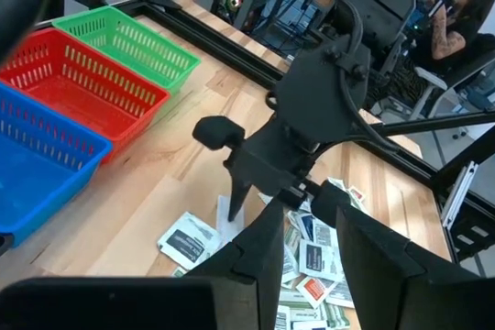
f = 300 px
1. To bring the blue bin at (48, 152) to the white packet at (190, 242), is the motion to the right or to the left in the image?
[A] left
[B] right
B
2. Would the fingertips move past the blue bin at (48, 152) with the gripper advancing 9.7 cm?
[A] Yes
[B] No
B
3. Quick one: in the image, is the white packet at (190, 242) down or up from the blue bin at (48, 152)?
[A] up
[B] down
B
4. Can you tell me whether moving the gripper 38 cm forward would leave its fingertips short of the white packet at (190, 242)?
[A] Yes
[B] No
B
